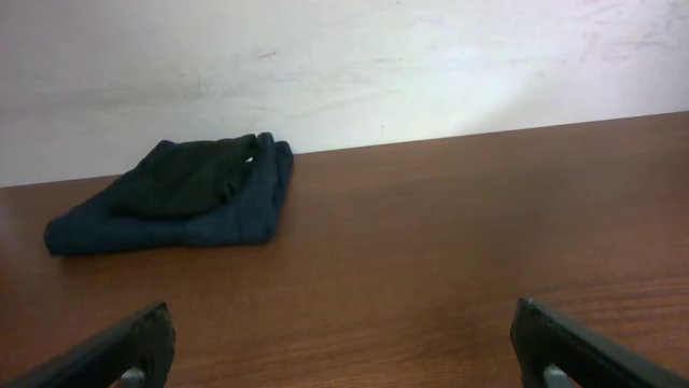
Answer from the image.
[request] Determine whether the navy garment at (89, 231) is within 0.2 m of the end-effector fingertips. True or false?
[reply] False.
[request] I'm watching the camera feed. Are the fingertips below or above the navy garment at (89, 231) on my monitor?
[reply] Below.
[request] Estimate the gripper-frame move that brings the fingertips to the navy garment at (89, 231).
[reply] Left 0.292 m / down 0.139 m / forward 0.264 m.
